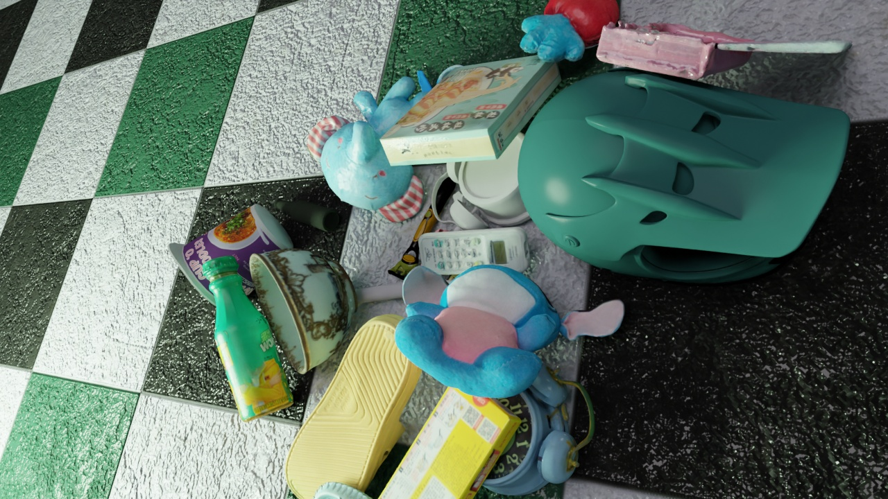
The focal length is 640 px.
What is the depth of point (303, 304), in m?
0.743
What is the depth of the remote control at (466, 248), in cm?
71.8
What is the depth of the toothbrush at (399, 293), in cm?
75.8
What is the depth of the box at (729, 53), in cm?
55.7
